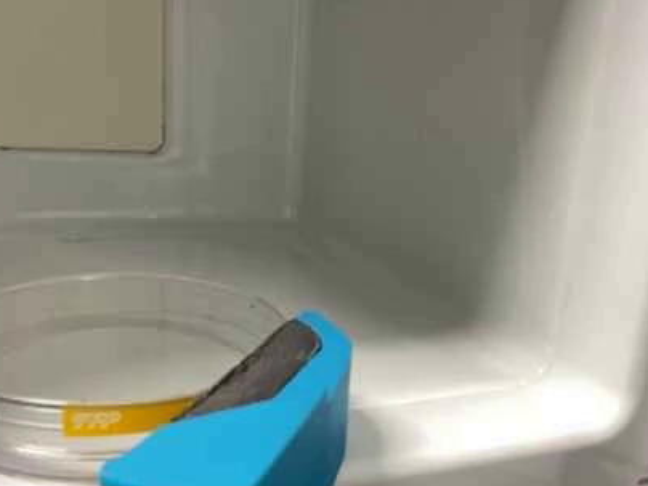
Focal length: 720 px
Of the spot at (438, 398) and the spot at (37, 26), nearest the camera position is the spot at (438, 398).
Out of the spot at (202, 16) and the spot at (571, 130), closest to the camera is the spot at (571, 130).
Weighing the spot at (29, 172) against the white incubator floor at (456, 430) for camera distance, the nearer is the white incubator floor at (456, 430).
Measured from the camera, the spot at (148, 148) is 38.7 cm away.
Relative to the camera, the spot at (499, 119) sits at a depth of 24.7 cm.
The distance from the white incubator floor at (456, 430) to the spot at (202, 16) is 26.7 cm.
